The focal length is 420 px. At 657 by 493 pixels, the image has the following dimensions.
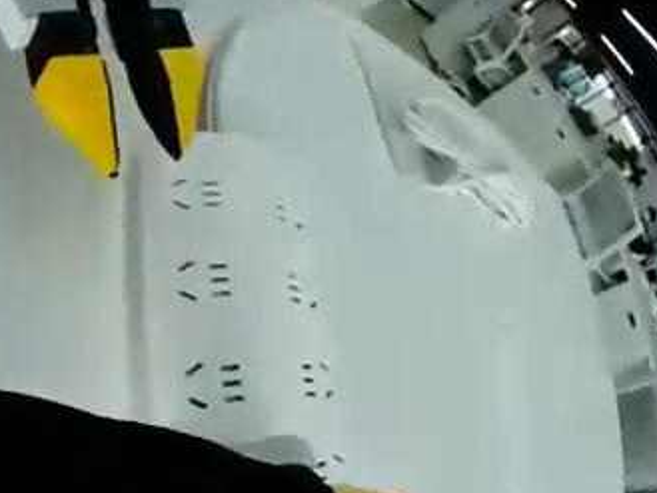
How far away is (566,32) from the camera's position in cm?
392.6

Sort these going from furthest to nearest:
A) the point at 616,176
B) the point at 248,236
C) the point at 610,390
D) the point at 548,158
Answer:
the point at 548,158 → the point at 616,176 → the point at 610,390 → the point at 248,236

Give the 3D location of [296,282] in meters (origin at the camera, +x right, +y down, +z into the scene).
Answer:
(-0.019, 0.021, 0.250)

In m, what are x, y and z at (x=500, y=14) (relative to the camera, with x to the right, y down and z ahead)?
(1.453, -1.916, 2.891)

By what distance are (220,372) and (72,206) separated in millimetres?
110

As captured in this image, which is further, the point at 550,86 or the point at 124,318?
the point at 550,86

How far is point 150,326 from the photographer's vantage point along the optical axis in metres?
0.179

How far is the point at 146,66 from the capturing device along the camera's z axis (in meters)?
0.142

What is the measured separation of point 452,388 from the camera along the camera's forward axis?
30.7 cm

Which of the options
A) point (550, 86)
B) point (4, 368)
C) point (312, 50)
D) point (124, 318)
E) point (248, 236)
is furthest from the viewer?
point (550, 86)

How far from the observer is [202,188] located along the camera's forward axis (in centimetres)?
23.7

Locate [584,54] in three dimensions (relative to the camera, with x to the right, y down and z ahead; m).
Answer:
(3.014, -2.297, 3.892)

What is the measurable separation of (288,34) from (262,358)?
33.8 cm

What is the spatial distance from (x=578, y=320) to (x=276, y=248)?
2.010 feet

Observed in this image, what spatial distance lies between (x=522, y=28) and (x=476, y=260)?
318.7 centimetres

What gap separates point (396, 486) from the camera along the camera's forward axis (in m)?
0.230

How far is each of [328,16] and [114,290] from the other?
46.8cm

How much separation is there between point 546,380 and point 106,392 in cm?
46.9

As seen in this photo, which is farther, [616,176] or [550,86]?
[550,86]

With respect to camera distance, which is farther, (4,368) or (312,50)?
(312,50)

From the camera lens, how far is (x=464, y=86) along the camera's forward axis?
3.025m

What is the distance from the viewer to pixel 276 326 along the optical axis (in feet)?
0.742

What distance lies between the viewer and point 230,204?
24.5cm
